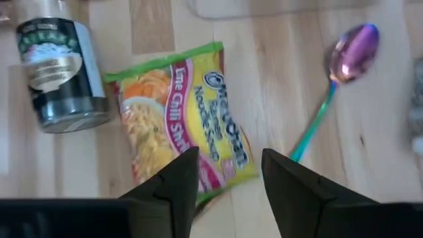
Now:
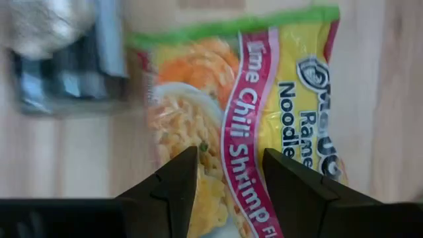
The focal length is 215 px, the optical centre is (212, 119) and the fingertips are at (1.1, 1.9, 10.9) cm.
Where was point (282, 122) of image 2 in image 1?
[198, 108]
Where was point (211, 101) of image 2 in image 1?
[156, 104]
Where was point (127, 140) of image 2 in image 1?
[110, 141]
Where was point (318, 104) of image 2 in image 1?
[217, 96]
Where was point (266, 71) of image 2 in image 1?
[186, 82]
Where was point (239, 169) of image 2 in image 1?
[178, 138]
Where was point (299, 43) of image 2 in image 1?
[204, 65]
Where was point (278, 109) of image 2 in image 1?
[195, 101]
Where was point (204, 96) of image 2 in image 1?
[152, 101]
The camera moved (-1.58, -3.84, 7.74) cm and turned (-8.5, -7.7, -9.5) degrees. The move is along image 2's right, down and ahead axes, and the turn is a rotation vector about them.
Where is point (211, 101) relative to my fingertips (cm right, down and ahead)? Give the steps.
Same point in image 1: (156, 104)
Lens distortion: small
Without the rotation = (156, 104) rotated by (8.5, 7.7, 9.5) degrees = (191, 66)
Shift in y = 66 - 101 = -35 px
Pixels from centre = 66 - 119 = -53 px
Depth = (focal length × move down - pixels from centre × move ahead) / shift = (215 × (-3.84) - (-53) × 7.74) / (-35) = (-825.6 - (-410.22)) / (-35) = -415.38 / (-35) = 11.9 cm
Right of the camera = (x - centre x) × depth / focal length = (211 - 212) × 11.9 / 215 = -0.1 cm
Down from the camera = (y - centre y) × depth / focal length = (101 - 119) × 11.9 / 215 = -1.0 cm
From the fingertips = (right, down, depth) - fingertips = (-0.1, -1.0, 11.9) - (1.1, 1.9, 10.9) = (-1.2, -2.9, 1.0) cm
Between the fingers? no
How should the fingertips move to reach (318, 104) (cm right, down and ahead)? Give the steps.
Same point in image 1: (217, 96)
Lens distortion: small
Without the rotation = (217, 96) rotated by (8.5, 7.7, 9.5) degrees = (253, 66)
Shift in x = 253 - 318 = -65 px
Pixels from centre = 253 - 212 = 41 px
Depth = (focal length × move right - pixels from centre × move ahead) / shift = (215 × (-1.58) - 41 × 7.74) / (-65) = (-339.7 - 317.34) / (-65) = -657.04 / (-65) = 10.1 cm
Right of the camera = (x - centre x) × depth / focal length = (318 - 212) × 10.1 / 215 = 5.0 cm
Down from the camera = (y - centre y) × depth / focal length = (104 - 119) × 10.1 / 215 = -0.7 cm
From the fingertips = (right, down, depth) - fingertips = (5.0, -0.7, 10.1) - (1.1, 1.9, 10.9) = (3.9, -2.6, -0.8) cm
Between the fingers? no
